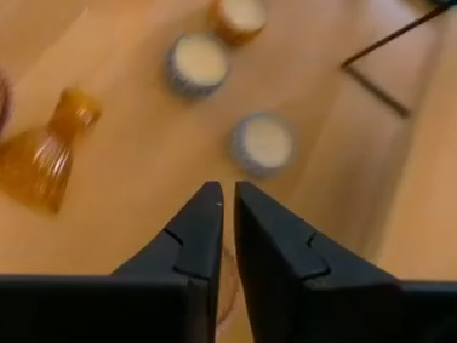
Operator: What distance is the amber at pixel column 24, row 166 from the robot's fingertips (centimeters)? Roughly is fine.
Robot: roughly 22 cm
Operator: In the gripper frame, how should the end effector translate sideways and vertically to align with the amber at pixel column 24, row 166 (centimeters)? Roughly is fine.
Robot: left: 13 cm; down: 7 cm
